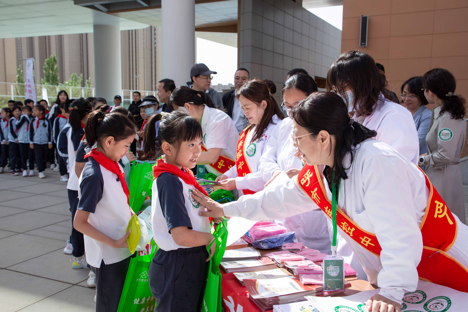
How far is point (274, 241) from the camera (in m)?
1.934
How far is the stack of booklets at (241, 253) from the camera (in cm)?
181.9
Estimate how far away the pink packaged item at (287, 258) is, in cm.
172.5
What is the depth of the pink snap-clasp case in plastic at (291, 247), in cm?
189.3
